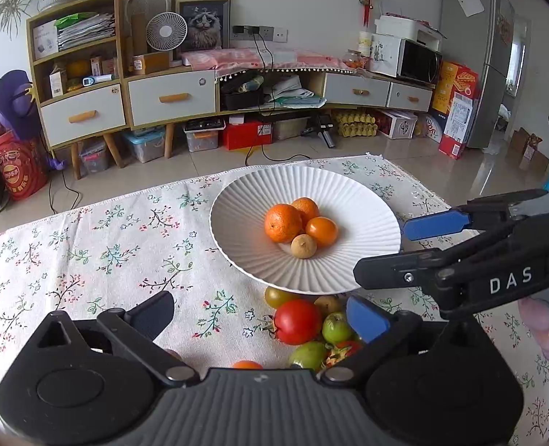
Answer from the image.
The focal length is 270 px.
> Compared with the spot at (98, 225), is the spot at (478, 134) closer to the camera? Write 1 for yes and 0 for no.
0
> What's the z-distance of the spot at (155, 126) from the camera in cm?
106.5
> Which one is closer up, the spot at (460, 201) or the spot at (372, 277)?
spot at (372, 277)
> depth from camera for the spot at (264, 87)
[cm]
114.4
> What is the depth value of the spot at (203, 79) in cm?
97.3
